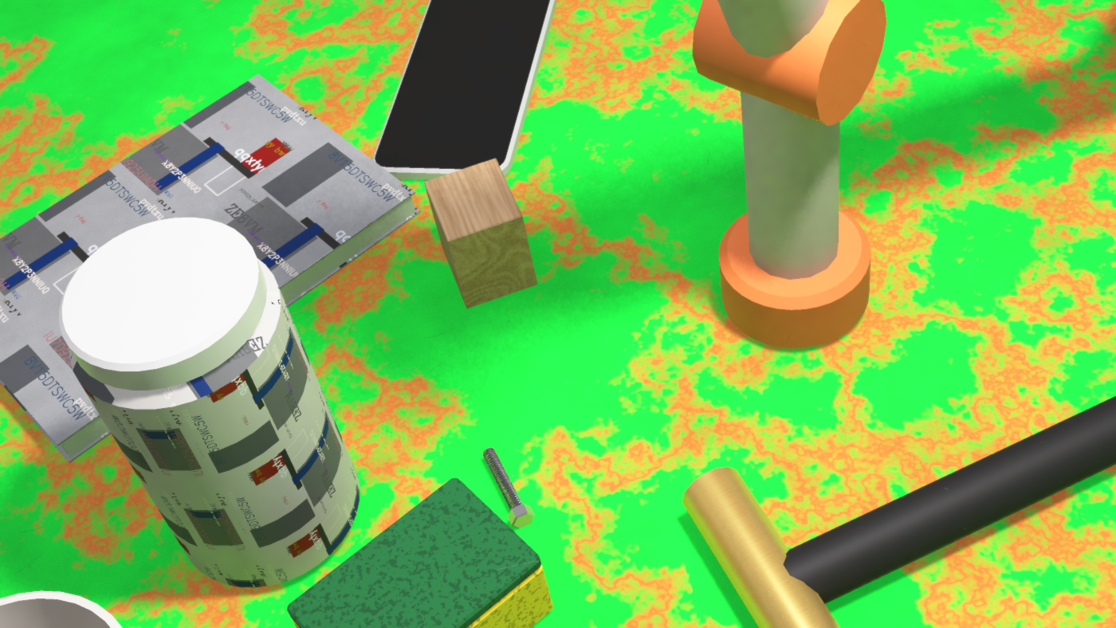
Q: Say which is more distant from the camera: the jar at <212, 398> or the bolt at <517, 508>.
A: The bolt.
Q: Compare the depth of pixel <780, 337> and pixel <476, 578>. Which is farther?
A: Pixel <780, 337>.
Q: Give me the depth of the block at <481, 233>. Give it in centimeters.
A: Roughly 68.8 cm.
Q: Is pixel <709, 155> nearer to the camera than pixel <568, 457>, or the other way round?
A: Pixel <568, 457>.
Q: Please tell me the depth of pixel <49, 432> as seen from the camera. Give it in centimeters.
A: Roughly 68.8 cm.
Q: What is the depth value of pixel <1008, 362>, in centimeters?
A: Roughly 65.8 cm.
Q: What is the distance between the camera and pixel <1075, 327>, in centimeters?
A: Roughly 66.5 cm.
